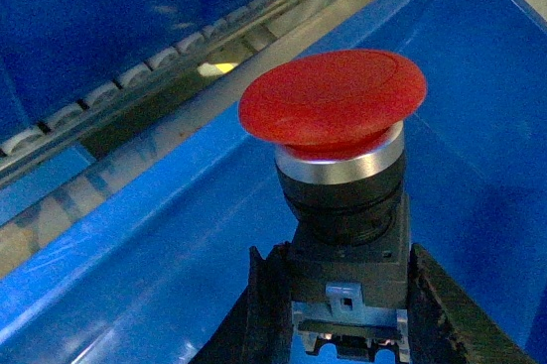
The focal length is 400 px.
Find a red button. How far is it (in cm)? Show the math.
Position in the image: (330, 104)
Edge pixels: (239, 118), (425, 91)
Apparent size = sqrt((425 - 239)**2 + (118 - 91)**2) = 188 px
Real size ~ 3.9 cm
Depth = focal length * real size / apparent size = 400 * 3.9 / 188 = 8.3 cm
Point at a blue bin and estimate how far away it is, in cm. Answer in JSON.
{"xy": [514, 218], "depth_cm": 47.7}
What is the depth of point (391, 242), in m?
0.09
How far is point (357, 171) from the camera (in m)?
0.08
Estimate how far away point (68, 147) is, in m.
0.35
